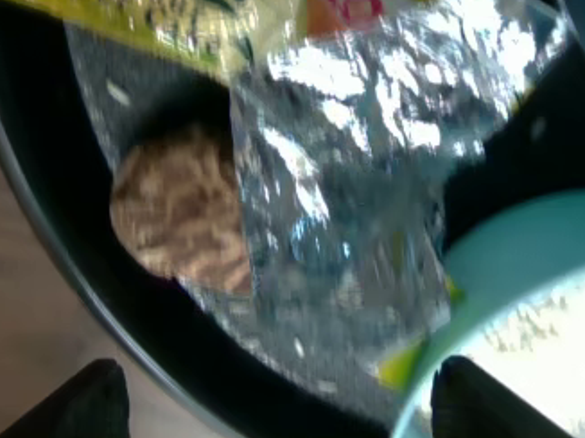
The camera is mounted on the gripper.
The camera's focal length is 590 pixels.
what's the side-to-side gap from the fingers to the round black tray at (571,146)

It's 7.7 cm to the right.

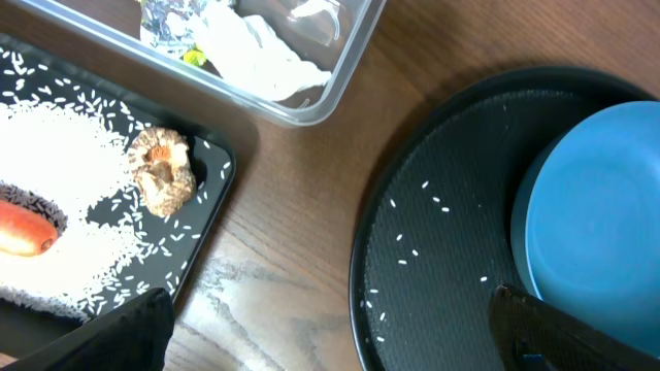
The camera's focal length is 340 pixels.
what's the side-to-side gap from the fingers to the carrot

It's 21.1 cm to the left.

